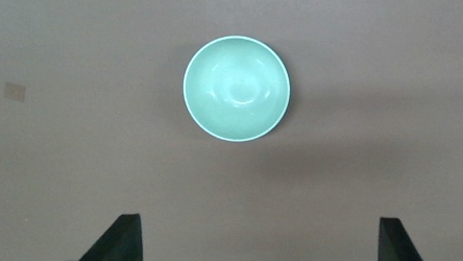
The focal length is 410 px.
Determine if the end effector, advanced 90 cm along its pointing direction, would still be short of the pale mint-green bowl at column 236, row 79. (yes/no)
No.

How far sideways must you move the gripper to be aligned with the pale mint-green bowl?
6.0 cm to the left.

In the eye-in-hand camera, how far vertically is the pale mint-green bowl from the gripper's approach line?
1.3 cm up.

